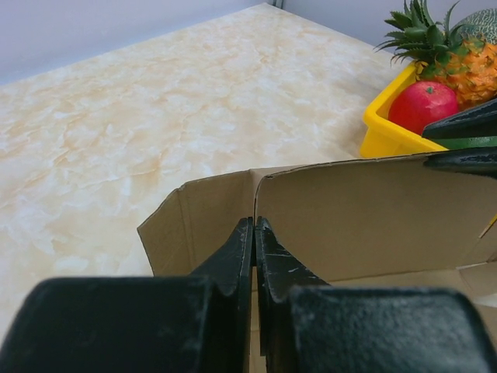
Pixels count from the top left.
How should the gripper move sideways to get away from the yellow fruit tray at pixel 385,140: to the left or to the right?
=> left
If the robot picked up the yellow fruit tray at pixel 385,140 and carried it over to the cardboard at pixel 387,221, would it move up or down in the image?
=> down
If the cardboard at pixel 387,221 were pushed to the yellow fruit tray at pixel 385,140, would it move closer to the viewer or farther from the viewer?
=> farther
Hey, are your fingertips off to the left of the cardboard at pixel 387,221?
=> Yes
